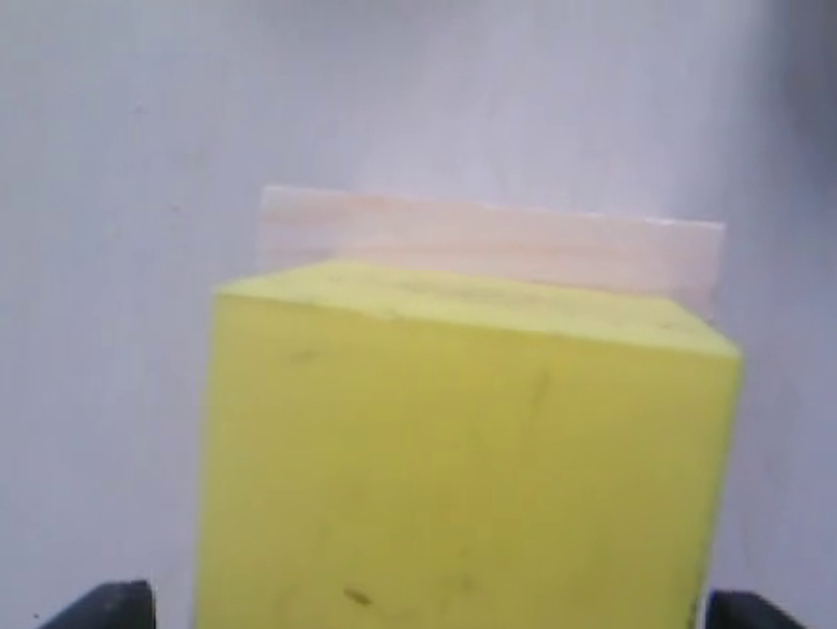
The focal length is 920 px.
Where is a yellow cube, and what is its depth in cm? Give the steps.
Location: (462, 470)
Edge pixels: (204, 495), (703, 572)
Apparent span = sqrt((703 - 204)^2 + (572 - 495)^2) = 505 px
Physical span ≈ 5.7 cm
Depth = focal length * physical span / apparent span = 920 * 5.7 / 505 = 10.4 cm
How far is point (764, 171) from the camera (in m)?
0.223
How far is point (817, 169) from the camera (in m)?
0.221
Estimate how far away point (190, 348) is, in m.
0.248
